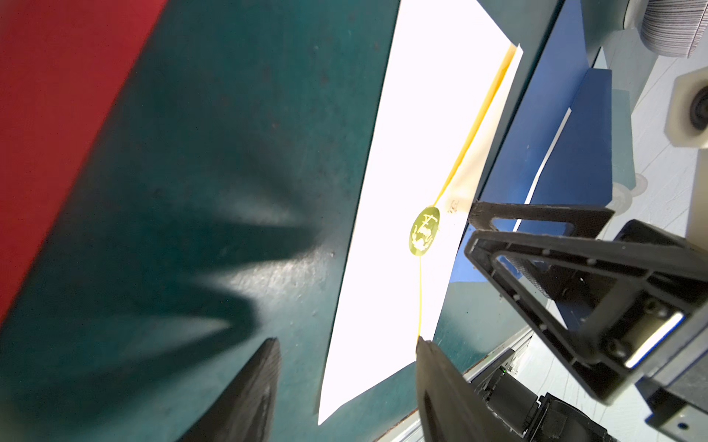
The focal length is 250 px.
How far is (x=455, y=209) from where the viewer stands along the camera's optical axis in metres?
0.171

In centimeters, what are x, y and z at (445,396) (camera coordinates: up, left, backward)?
(-5.0, -2.8, -7.2)

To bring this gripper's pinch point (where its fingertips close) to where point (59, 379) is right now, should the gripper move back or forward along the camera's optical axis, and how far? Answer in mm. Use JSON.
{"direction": "back", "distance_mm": 30}

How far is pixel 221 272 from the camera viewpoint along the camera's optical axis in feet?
0.273

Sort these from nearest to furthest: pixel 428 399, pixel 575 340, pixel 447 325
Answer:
pixel 428 399 < pixel 575 340 < pixel 447 325

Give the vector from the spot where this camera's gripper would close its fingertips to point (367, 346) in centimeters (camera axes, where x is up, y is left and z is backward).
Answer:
(-2.8, -1.1, -6.2)

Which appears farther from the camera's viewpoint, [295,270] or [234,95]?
[295,270]

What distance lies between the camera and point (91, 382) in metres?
0.070

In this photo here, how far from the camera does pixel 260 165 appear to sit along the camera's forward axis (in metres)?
0.080

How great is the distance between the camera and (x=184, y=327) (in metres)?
0.082

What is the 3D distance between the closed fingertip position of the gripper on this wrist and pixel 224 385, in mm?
52

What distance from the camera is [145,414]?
0.272 ft

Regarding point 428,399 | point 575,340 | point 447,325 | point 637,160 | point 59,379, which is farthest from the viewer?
point 637,160

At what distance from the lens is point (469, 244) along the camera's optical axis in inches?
5.50

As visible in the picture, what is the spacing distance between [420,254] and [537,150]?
0.160 m

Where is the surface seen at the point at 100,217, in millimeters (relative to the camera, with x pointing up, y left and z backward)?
(-1, 61, -60)

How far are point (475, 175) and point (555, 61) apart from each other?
0.369 feet

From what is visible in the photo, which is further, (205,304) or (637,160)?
(637,160)

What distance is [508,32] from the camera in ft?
0.468

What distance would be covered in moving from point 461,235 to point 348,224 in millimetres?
115

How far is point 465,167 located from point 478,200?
0.129 feet

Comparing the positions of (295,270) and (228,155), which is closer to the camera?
(228,155)

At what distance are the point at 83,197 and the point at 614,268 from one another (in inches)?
7.24

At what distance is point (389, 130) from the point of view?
0.110 m

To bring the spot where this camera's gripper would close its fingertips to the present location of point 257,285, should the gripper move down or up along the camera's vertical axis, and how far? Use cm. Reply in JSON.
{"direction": "up", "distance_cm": 2.5}

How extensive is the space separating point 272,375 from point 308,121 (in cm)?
8.3

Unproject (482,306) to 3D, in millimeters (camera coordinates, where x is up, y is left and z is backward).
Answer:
(-100, -152, -284)
